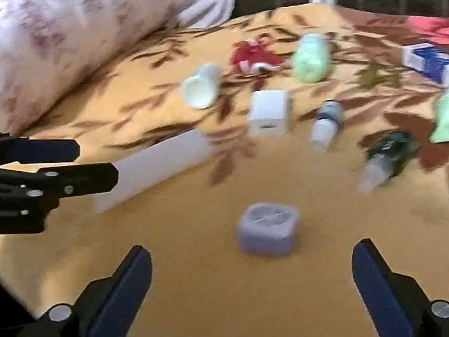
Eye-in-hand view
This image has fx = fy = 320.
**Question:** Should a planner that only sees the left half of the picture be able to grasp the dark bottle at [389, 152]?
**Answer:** No.

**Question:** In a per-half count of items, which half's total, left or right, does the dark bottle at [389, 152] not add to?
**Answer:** Left.

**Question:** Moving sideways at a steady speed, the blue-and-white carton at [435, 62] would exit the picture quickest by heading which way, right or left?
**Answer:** Right.

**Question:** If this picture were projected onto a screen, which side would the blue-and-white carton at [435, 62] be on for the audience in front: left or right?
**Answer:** Right.

